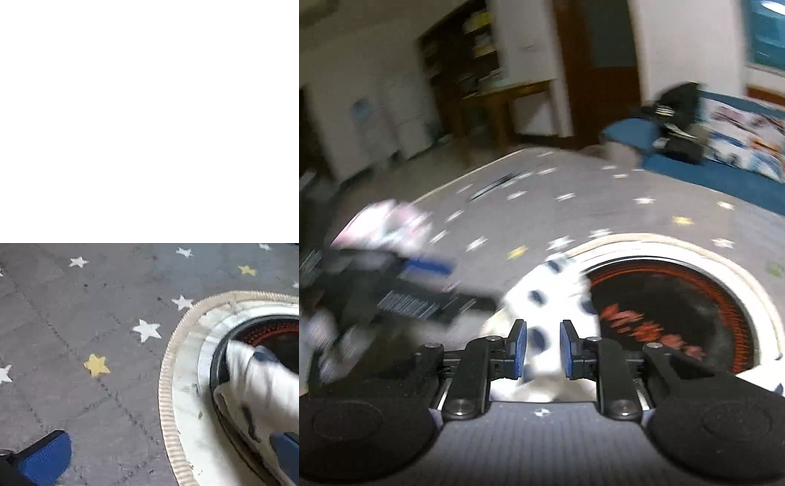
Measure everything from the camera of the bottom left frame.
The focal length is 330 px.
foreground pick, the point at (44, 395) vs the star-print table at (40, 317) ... the point at (44, 395)
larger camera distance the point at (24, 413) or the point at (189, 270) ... the point at (189, 270)
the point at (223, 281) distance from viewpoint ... 376 mm
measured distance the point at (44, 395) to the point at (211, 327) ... 168 mm
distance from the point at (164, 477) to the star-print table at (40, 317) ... 181 mm
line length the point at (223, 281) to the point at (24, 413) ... 270 mm
